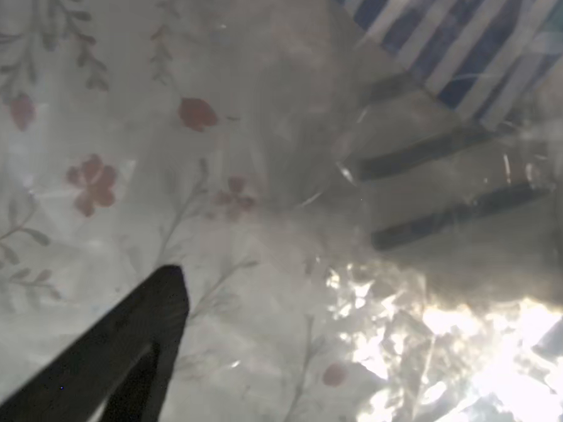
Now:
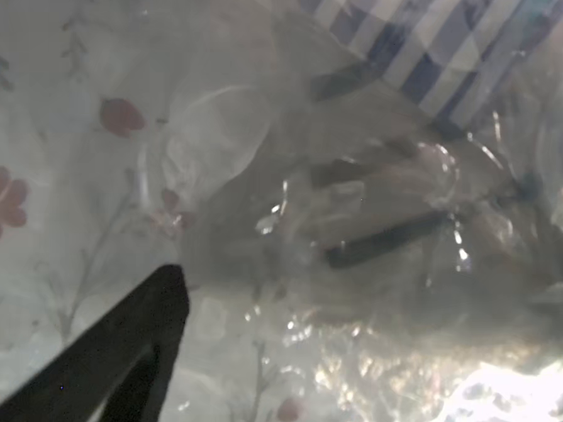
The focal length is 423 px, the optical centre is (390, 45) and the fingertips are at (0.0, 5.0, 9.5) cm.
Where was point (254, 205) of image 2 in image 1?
[309, 193]
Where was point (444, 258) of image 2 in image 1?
[475, 245]
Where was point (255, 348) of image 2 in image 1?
[305, 319]
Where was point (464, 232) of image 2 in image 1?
[494, 222]
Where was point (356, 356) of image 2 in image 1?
[395, 329]
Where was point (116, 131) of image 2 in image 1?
[192, 126]
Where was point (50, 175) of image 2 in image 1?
[135, 162]
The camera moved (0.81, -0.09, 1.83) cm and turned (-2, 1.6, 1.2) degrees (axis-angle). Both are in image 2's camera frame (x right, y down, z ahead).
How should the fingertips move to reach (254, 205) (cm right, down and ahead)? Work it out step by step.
In image 1: (309, 193)
Lens distortion: small
Corrected for the turn = (309, 193) rotated by (2, -1.6, -1.2) degrees = (301, 179)
Shift in x = 301 - 254 = 47 px
Pixels from centre = 301 - 390 = -89 px
Depth = (focal length * move right - pixels from centre * move ahead) / shift = (423 * 0.81 - (-89) * 1.83) / 47 = (342.63 - (-162.87)) / 47 = 505.5 / 47 = 10.8 cm
Right of the camera: about -3.5 cm
Down from the camera: about 3.8 cm
Offset = (right, down, depth) - fingertips = (-3.5, 3.8, 10.8) - (0.0, 5.0, 9.5) = (-3.5, -1.2, 1.3) cm
Between the fingers? no
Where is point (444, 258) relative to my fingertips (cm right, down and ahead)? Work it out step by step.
In image 1: (475, 245)
Lens distortion: small
Corrected for the turn = (475, 245) rotated by (2, -1.6, -1.2) degrees = (465, 225)
Shift in y = 225 - 258 = -33 px
Pixels from centre = 225 - 45 = 180 px
Depth = (focal length * move down - pixels from centre * move ahead) / shift = (423 * (-0.09) - 180 * 1.83) / (-33) = (-38.07 - 329.4) / (-33) = -367.47 / (-33) = 11.1 cm
Right of the camera: about 1.4 cm
Down from the camera: about 5.2 cm
Offset = (right, down, depth) - fingertips = (1.4, 5.2, 11.1) - (0.0, 5.0, 9.5) = (1.4, 0.2, 1.6) cm
Between the fingers? maybe
